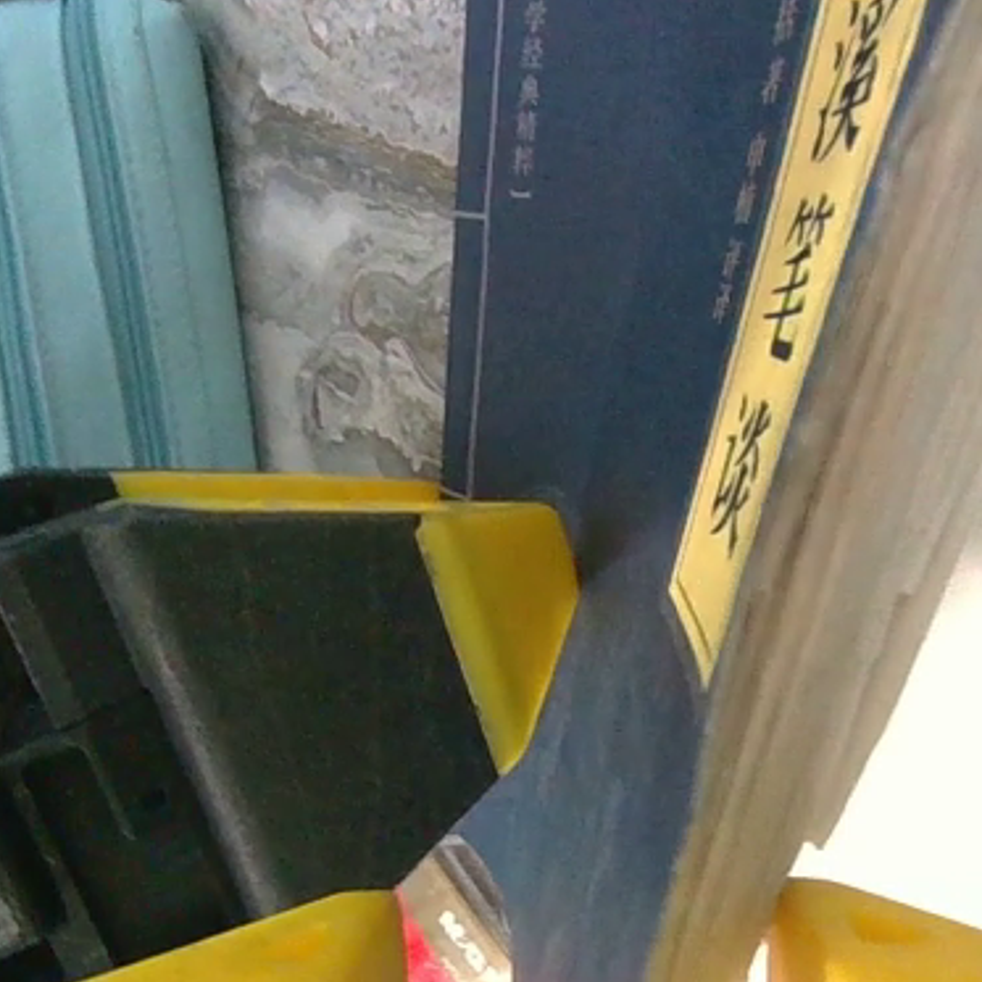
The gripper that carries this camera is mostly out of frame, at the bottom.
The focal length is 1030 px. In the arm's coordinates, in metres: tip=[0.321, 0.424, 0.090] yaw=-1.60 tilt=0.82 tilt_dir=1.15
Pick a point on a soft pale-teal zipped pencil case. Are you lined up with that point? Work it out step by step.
Soft pale-teal zipped pencil case: pixel (72, 230)
Where the gripper would land if lowered straight down: (932, 740)
Error right in the image ≈ -0.178 m
Error up in the image ≈ 0.085 m
Image right, in the arm's axes = (cos(yaw), sin(yaw)) = (cos(-1.60), sin(-1.60)) = (-0.029, -1.000)
Image up, in the arm's axes = (-sin(yaw), cos(yaw)) = (1.000, -0.029)
Move = error right · image right + error up · image up = -0.178 · (-0.029, -1.000) + 0.085 · (1.000, -0.029) = (0.090, 0.176) m
Goal = tip + move = (0.321, 0.424) + (0.090, 0.176) = (0.411, 0.600) m
Distance to move = √(0.090² + 0.176²) = 0.198 m
Lined up (within 0.02 m)? 0.198 ≥ 0.02, so no
